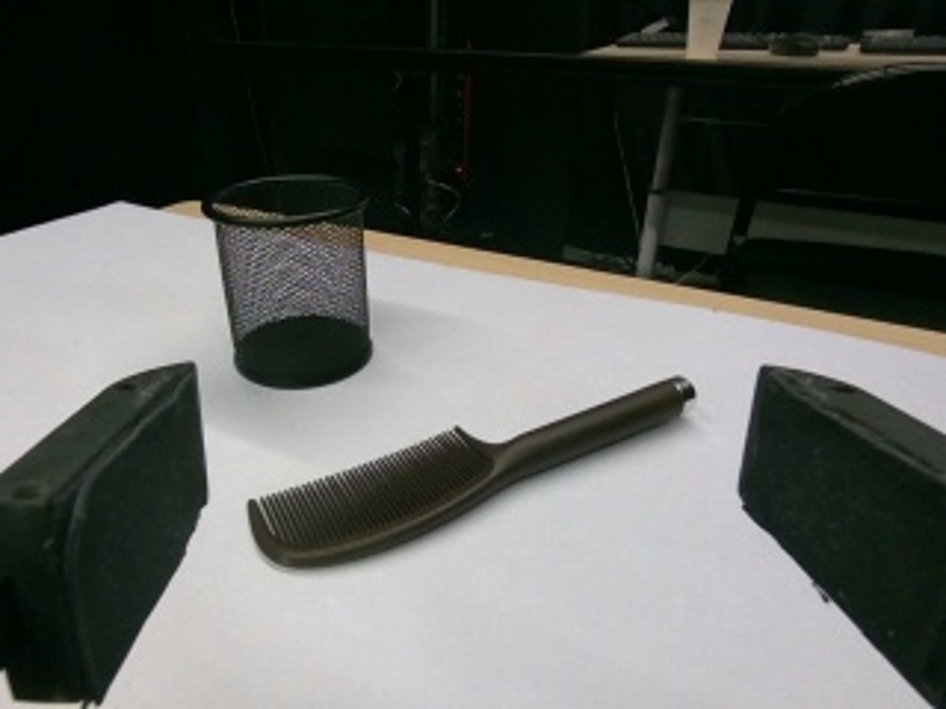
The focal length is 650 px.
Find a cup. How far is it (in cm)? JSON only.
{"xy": [291, 279], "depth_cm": 32.8}
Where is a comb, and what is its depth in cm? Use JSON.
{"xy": [456, 471], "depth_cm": 28.1}
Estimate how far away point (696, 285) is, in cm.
186.6
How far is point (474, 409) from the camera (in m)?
0.339
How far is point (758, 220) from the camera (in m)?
1.551
